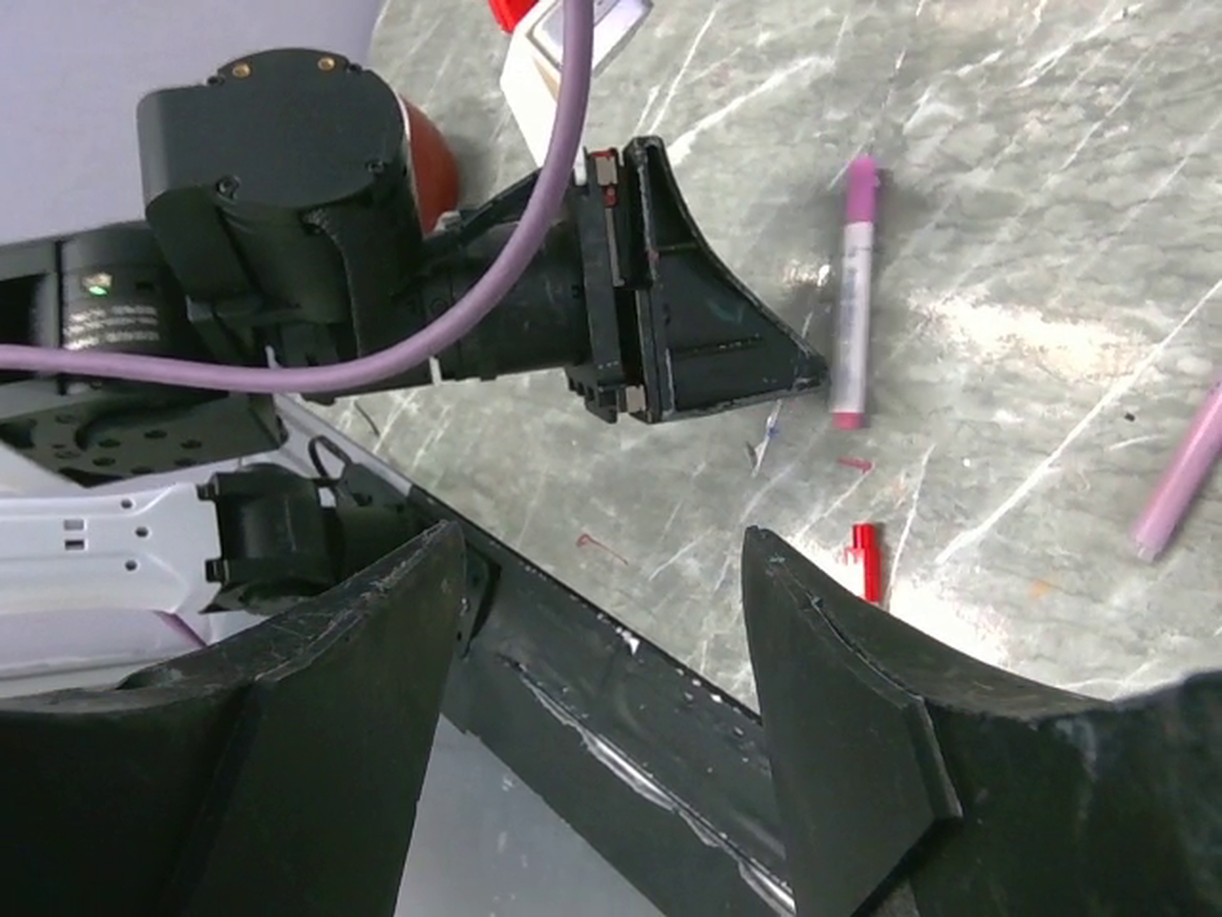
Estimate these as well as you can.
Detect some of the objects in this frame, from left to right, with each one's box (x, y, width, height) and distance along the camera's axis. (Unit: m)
- white plastic object: [500, 0, 153, 185]; 0.265 m
- red marker cap: [850, 523, 32, 81]; 0.325 m
- pink marker: [1132, 378, 90, 182]; 0.257 m

